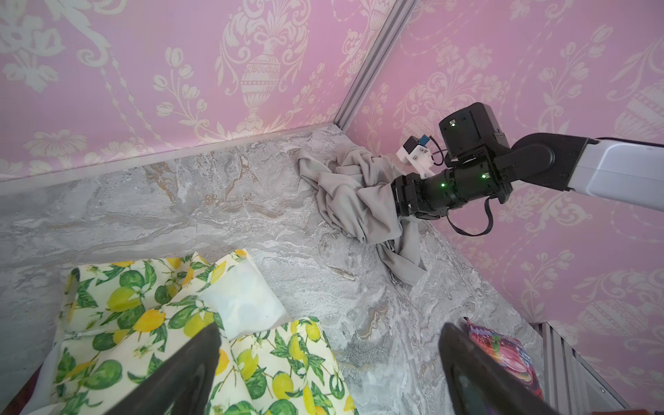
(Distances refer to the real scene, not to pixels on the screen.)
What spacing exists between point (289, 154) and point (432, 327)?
417 mm

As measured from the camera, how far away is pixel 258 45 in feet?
1.228

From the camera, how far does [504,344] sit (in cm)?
41.0

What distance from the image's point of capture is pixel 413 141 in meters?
0.439

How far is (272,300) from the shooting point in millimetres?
274

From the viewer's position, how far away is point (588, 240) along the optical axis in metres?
0.478

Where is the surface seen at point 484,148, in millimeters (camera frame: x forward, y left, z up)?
(320, -212, 70)

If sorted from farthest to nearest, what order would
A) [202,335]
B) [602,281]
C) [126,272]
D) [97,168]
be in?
[602,281] > [97,168] > [126,272] > [202,335]

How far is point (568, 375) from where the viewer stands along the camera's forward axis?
48.7 cm

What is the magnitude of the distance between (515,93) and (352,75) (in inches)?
14.43

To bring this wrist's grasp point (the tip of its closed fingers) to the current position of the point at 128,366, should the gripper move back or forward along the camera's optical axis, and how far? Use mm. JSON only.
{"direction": "forward", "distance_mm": 73}

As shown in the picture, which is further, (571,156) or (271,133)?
(271,133)

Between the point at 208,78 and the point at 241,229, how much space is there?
8.73 inches

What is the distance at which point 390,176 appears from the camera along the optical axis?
479 millimetres

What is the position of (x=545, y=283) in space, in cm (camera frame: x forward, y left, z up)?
(54.6, -50.7, -17.6)

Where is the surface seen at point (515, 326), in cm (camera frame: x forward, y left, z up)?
(50.8, -40.6, -25.0)

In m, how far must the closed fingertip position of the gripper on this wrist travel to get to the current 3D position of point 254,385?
0.162

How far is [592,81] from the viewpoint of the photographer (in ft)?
1.338

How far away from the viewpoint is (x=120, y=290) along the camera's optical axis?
0.223 metres

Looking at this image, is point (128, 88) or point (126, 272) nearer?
point (126, 272)

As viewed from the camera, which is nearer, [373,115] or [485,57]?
[485,57]

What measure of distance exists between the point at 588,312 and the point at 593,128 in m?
0.377

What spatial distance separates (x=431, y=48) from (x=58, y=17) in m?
0.610

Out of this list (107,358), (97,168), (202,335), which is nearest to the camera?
(202,335)

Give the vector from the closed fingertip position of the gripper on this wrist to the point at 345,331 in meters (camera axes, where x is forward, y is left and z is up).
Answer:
(0.239, -0.023, -0.120)

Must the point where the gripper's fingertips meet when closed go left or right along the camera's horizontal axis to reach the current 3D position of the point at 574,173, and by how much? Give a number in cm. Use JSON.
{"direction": "right", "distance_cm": 27.2}

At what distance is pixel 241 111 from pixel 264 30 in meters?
0.139
